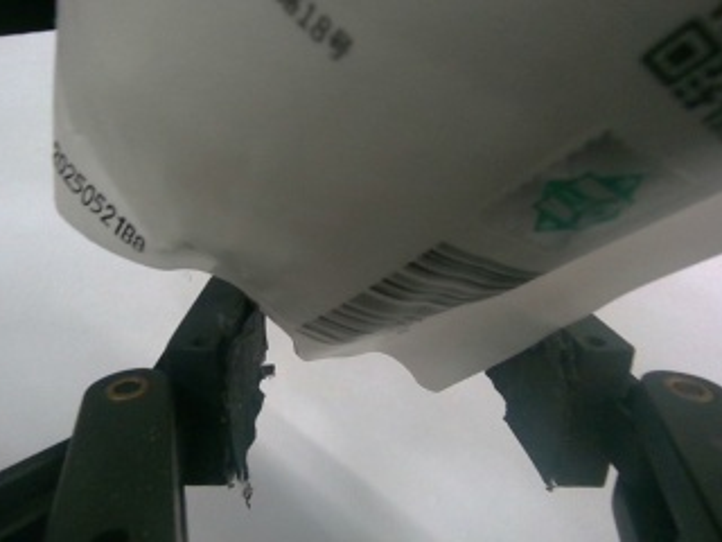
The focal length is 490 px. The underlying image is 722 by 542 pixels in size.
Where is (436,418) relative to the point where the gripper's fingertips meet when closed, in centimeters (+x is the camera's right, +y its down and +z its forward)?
(2.2, 4.0, 4.8)

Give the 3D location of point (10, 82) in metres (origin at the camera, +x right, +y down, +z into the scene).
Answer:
(-0.199, -0.107, 0.265)

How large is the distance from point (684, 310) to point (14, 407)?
266 mm

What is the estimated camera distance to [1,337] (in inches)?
5.82

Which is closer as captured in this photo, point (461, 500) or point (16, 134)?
point (461, 500)

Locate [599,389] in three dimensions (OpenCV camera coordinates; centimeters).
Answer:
(3.5, 1.7, 7.4)

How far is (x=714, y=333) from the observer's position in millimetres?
222

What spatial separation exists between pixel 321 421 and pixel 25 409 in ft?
0.280

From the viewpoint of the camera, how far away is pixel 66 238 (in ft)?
0.610

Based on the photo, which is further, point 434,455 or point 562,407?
point 434,455

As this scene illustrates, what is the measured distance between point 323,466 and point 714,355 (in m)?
0.173

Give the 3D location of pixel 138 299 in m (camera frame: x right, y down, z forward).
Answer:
(-0.080, 0.010, 0.172)

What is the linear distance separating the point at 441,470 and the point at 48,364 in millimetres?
124

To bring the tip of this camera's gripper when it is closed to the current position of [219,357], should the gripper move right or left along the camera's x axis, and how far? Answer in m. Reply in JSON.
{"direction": "left", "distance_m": 0.023}

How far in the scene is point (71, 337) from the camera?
0.154 metres

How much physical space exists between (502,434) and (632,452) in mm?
98

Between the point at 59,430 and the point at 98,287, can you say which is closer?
the point at 59,430

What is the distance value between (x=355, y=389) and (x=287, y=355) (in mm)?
26

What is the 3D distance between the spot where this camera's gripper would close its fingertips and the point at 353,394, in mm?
59

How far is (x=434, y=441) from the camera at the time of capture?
0.508 ft

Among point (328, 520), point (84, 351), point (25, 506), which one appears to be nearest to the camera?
point (25, 506)

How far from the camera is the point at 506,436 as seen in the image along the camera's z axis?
0.529ft

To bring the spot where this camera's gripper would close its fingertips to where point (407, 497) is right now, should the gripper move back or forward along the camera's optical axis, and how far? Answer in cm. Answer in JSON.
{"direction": "forward", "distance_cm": 2.7}

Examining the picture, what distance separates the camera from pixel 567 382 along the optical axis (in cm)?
7.5

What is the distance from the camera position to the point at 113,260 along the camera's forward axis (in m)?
0.183

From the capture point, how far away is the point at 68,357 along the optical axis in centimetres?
14.8

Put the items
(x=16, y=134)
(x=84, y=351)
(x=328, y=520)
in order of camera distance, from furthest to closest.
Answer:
(x=16, y=134) > (x=84, y=351) > (x=328, y=520)
